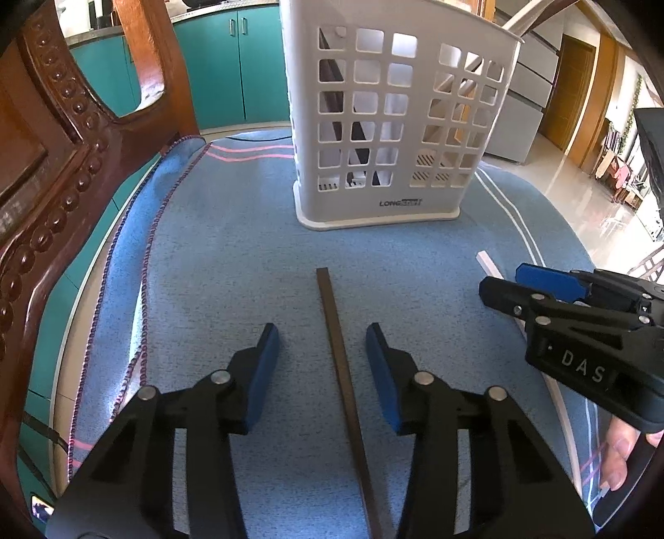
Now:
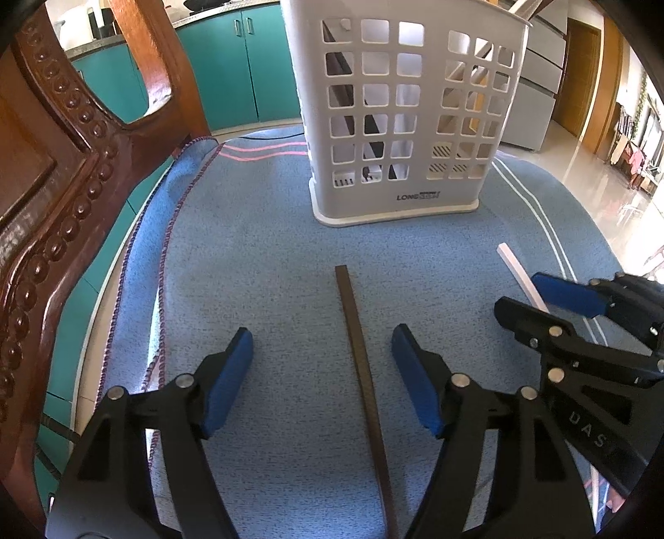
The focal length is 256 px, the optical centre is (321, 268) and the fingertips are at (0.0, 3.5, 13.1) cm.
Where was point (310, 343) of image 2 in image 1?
[290, 344]
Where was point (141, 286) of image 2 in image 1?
[123, 283]
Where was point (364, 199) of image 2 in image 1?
[347, 203]
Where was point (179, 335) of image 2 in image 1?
[160, 333]
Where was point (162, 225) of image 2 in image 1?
[146, 222]
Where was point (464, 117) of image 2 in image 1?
[450, 128]
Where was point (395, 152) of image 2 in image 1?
[380, 159]
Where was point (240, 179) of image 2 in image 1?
[226, 179]
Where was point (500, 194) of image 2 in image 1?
[481, 203]
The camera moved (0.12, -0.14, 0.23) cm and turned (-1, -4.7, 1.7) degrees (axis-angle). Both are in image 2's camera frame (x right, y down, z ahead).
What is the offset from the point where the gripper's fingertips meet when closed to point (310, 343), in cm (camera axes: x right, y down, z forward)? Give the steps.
In image 1: (290, 344)
Lens distortion: small
With the camera's turn undone = (290, 344) rotated by (1, 4.7, -1.7) degrees = (313, 339)
Shift in y = 339 - 343 = -4 px, too small to triangulate
Estimated depth: about 12.1 cm
Right of the camera: about -0.5 cm
Down from the camera: about 3.7 cm
Offset = (right, down, depth) - fingertips = (-0.5, 3.7, 12.1) - (0.0, 3.5, 13.1) = (-0.5, 0.2, -1.0) cm
Between the fingers? yes
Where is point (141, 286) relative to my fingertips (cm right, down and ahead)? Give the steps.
In image 1: (123, 283)
Lens distortion: too large to triangulate
Estimated depth: about 13.1 cm
Right of the camera: about -11.3 cm
Down from the camera: about 1.1 cm
Offset = (right, down, depth) - fingertips = (-11.3, 1.1, 13.1) - (0.0, 3.5, 13.1) = (-11.3, -2.4, 0.0) cm
Between the fingers? no
